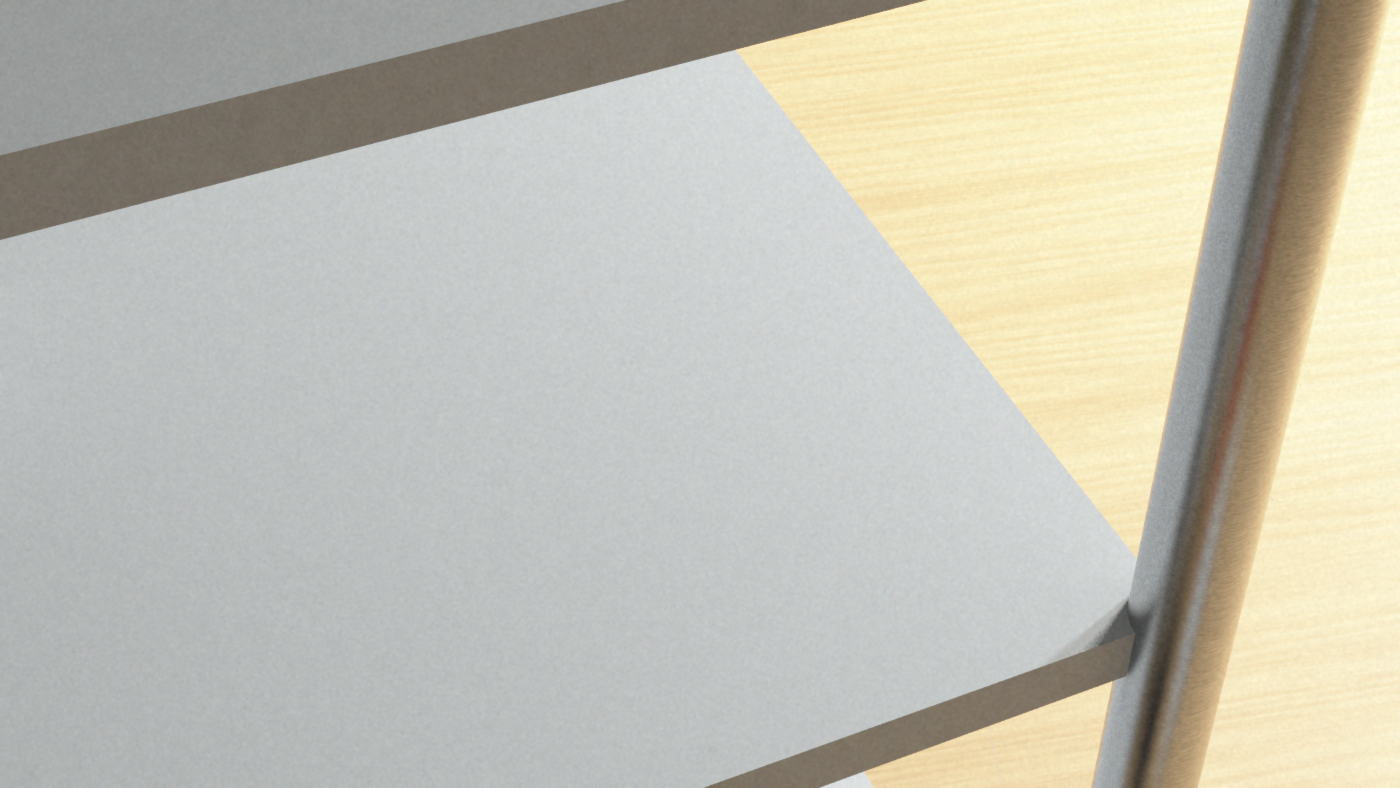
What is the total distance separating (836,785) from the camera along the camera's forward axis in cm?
54.3

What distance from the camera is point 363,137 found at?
265 millimetres

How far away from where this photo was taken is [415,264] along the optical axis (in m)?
0.449

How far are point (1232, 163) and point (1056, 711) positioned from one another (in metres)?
0.442

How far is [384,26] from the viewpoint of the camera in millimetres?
264

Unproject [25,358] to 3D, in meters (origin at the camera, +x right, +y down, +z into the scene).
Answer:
(-0.113, -0.006, 0.430)

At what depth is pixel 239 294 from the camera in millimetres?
443

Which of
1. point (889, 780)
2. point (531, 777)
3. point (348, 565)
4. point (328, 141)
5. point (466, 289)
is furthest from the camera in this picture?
point (889, 780)

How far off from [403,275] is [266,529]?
0.063 metres

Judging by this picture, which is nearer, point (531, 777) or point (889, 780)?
point (531, 777)

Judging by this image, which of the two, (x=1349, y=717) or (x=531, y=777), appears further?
(x=1349, y=717)

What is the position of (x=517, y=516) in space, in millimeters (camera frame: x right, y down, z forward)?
(-29, 19, 406)

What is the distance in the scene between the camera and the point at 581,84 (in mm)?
273

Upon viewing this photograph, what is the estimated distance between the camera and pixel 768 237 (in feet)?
1.498

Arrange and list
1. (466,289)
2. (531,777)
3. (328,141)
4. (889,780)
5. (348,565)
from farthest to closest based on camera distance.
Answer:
(889,780) → (466,289) → (348,565) → (531,777) → (328,141)

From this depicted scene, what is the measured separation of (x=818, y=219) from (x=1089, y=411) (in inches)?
15.71

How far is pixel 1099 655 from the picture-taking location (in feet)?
1.280

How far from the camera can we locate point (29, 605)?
1.280 feet

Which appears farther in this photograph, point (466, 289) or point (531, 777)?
point (466, 289)

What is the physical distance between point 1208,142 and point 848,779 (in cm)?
46.8

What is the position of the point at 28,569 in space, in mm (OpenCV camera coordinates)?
(-103, 27, 396)

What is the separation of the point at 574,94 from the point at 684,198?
0.037m

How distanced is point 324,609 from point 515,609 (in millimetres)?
29
